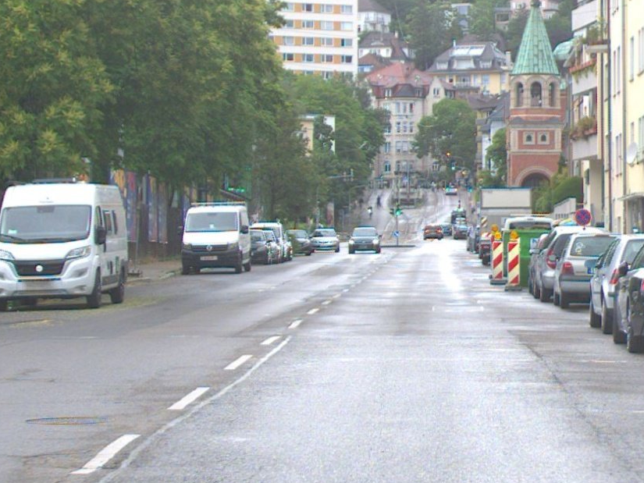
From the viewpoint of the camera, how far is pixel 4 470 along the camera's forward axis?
16.2 m

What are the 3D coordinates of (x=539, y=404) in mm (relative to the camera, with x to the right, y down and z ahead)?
(1787, 1333, 21973)

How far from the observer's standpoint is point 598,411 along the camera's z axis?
21.6m

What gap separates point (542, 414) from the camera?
2094 centimetres

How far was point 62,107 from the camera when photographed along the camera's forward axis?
66199 millimetres

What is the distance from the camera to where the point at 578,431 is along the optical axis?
63.4 ft

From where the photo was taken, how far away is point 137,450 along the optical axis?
17588 millimetres

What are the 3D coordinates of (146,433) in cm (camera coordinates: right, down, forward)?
(-123, 134, 1884)

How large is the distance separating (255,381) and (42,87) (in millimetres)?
32373

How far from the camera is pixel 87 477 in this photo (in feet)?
51.5

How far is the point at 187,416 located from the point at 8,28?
3636 cm

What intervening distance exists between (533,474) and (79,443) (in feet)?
11.9

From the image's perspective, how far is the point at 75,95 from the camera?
56797 mm

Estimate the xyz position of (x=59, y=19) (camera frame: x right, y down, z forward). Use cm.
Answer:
(-541, -454, 5559)

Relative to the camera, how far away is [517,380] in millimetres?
25182

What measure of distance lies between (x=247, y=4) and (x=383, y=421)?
139 ft

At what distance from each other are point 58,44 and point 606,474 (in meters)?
40.9
